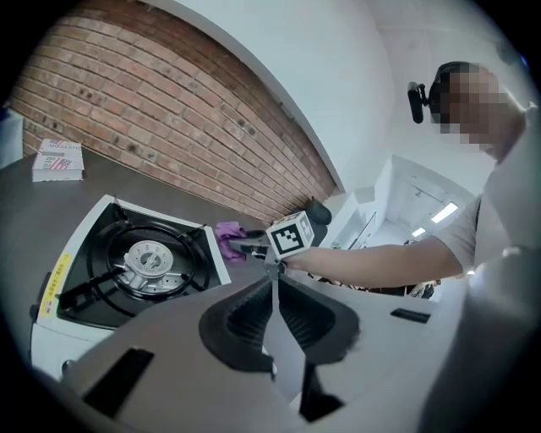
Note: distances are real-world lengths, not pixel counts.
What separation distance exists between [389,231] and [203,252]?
5573 mm

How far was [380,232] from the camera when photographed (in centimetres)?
383.4

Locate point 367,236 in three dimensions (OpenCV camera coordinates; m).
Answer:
(2.211, 0.531, 2.554)

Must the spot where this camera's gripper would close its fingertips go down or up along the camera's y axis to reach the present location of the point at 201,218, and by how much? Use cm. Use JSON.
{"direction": "up", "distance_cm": 3.3}

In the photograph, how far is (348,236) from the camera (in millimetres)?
1828

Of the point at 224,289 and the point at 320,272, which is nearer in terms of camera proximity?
the point at 224,289

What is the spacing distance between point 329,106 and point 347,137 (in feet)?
1.041

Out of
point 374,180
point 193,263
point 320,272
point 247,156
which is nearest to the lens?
point 193,263

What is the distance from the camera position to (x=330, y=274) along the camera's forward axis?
10.14 inches

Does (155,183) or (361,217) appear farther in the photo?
(361,217)

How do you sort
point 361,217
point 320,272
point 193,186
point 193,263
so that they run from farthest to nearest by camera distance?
point 361,217, point 193,186, point 320,272, point 193,263

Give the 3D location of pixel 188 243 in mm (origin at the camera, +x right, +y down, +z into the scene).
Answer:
(-159, 58, 214)

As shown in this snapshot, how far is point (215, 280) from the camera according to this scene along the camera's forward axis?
7.45 inches

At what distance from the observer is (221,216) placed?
0.603 meters

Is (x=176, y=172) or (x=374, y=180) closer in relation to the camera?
(x=176, y=172)

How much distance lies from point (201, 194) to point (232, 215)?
208 mm

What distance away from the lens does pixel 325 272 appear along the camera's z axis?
0.856ft

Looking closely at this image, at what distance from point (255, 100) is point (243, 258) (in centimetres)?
72.9

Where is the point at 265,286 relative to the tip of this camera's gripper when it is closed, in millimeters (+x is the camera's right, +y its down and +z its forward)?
(-13, 3, -18)

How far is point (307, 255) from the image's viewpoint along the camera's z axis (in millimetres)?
270

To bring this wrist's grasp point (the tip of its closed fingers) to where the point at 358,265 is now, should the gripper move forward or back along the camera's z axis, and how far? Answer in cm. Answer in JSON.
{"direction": "forward", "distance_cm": 12.9}

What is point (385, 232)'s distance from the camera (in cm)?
371.1

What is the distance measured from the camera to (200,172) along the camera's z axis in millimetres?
581

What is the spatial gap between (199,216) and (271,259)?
37.7 cm

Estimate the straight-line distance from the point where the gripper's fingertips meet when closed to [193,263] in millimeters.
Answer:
160

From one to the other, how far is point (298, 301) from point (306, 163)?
992 mm

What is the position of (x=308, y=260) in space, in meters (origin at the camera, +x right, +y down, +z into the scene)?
(0.079, 0.103, 0.267)
